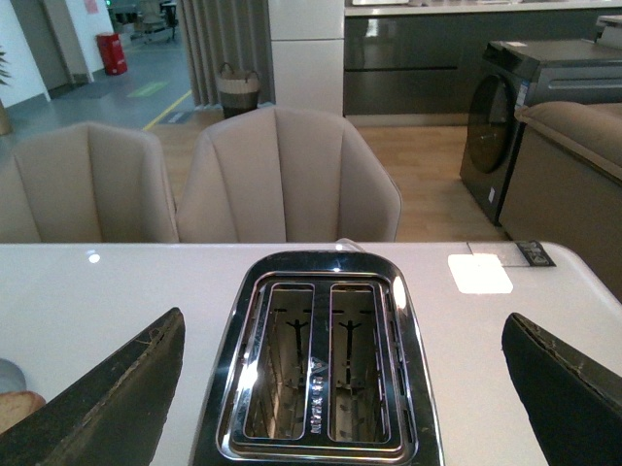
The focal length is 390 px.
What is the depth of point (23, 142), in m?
0.84
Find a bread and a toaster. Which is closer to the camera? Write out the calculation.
Bread: at (15, 409), depth ≈ 41.4 cm
Toaster: at (321, 292), depth ≈ 33.4 cm
Depths: 33.4 < 41.4
Closer to the camera: toaster
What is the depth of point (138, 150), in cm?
81.1
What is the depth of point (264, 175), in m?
0.88
